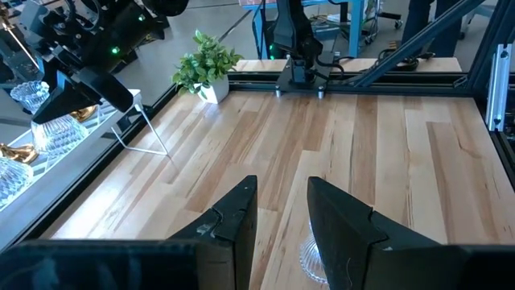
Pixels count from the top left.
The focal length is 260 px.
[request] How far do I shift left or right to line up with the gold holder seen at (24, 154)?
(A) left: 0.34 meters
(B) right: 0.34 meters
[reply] (A)
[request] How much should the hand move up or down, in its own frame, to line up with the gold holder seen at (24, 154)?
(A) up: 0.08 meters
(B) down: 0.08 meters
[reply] (B)
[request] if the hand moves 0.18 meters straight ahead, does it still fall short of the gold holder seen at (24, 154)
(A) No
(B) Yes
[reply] (B)
